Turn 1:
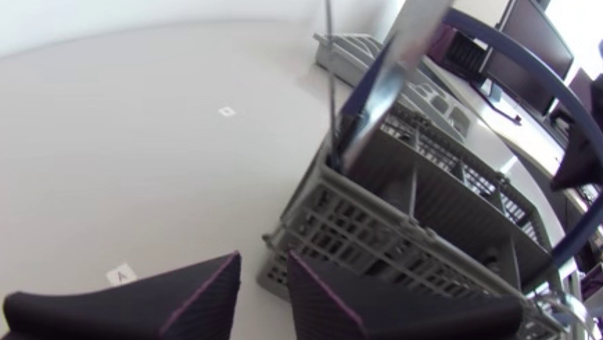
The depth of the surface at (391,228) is seventeen centimetres.
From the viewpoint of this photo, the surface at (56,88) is twenty-seven centimetres away.
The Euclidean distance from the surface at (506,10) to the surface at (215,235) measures one hundred thirty-six centimetres.
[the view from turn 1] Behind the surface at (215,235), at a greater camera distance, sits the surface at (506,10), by seventy-two centimetres.
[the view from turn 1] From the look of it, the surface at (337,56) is fifty-six centimetres from the camera.
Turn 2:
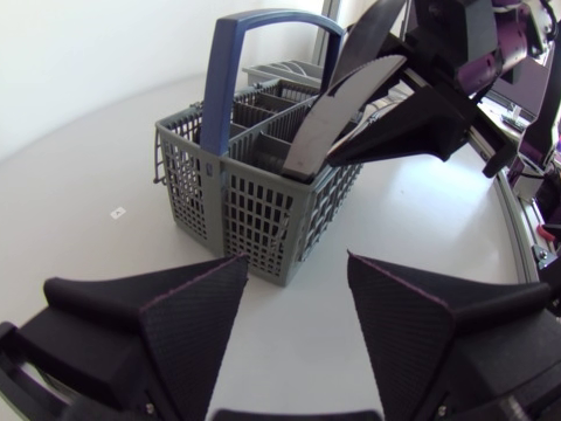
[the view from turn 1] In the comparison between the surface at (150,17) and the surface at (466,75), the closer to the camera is the surface at (150,17).
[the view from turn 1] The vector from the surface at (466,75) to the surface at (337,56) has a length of one hundred eleven centimetres.
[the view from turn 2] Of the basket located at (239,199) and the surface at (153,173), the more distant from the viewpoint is the surface at (153,173).
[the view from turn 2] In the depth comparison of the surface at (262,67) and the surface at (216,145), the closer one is the surface at (216,145).
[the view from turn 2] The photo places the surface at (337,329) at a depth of twenty-one centimetres.
